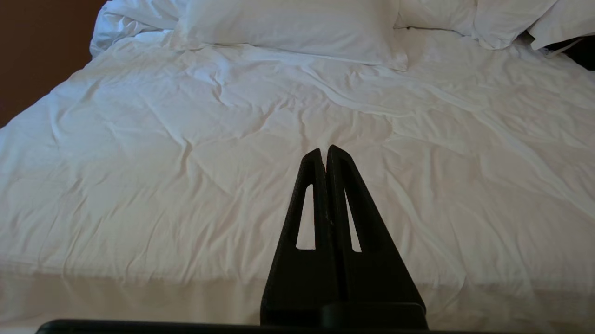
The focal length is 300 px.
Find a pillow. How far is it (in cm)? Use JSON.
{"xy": [331, 28], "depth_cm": 93.5}
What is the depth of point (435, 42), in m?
1.041
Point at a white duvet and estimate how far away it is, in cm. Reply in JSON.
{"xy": [151, 154], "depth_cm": 62.9}
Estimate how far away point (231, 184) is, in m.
0.559
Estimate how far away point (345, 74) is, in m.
0.878
